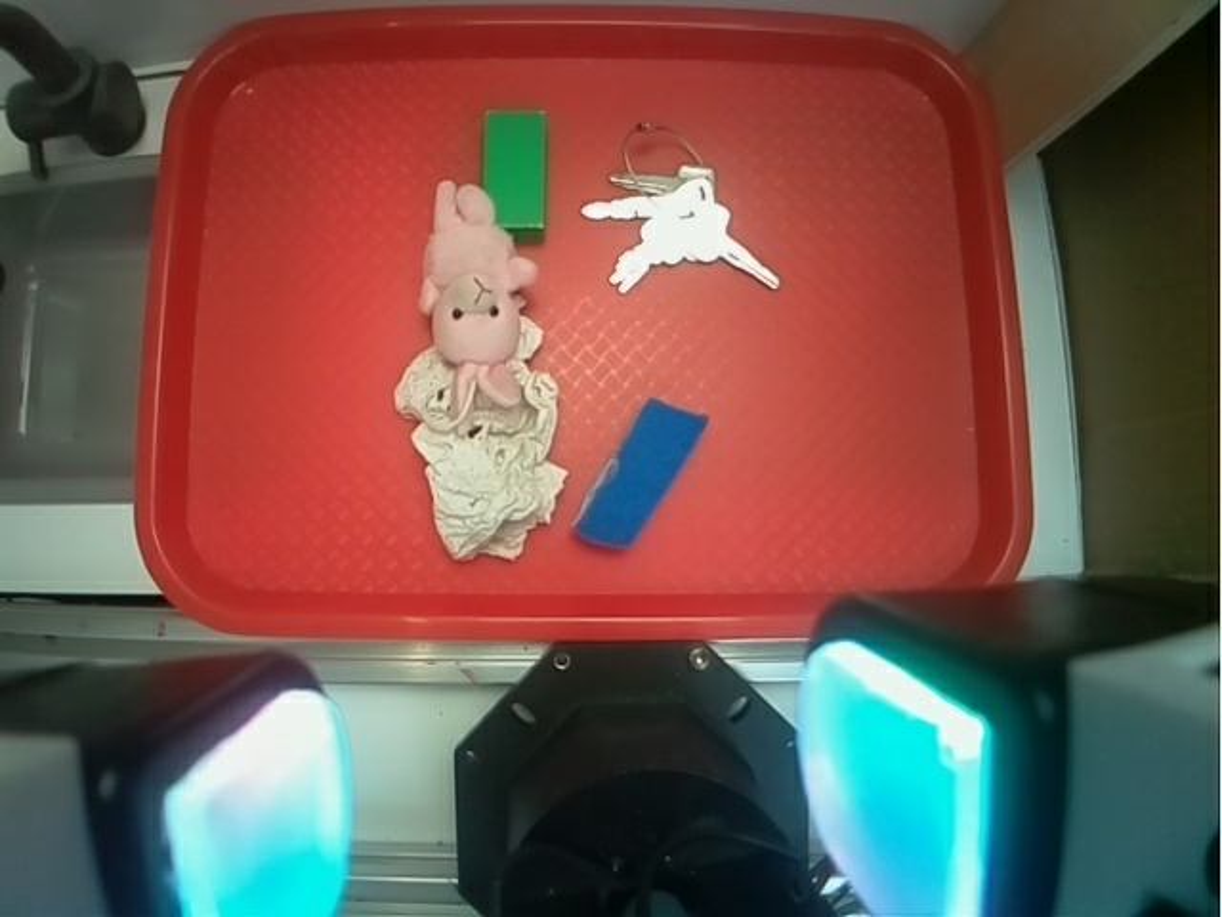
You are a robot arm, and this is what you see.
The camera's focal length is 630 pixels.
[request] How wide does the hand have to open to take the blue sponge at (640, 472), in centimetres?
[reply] My estimate is 2.9 cm.
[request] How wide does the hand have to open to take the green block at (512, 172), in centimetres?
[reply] My estimate is 3.1 cm.
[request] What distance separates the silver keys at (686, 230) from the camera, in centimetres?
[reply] Somewhere near 31.2 cm.
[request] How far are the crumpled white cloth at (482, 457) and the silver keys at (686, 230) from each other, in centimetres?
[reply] Close to 15.2 cm.
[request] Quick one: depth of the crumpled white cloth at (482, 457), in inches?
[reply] 11.3 in or so.
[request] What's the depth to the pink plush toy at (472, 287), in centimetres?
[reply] Approximately 28.0 cm.
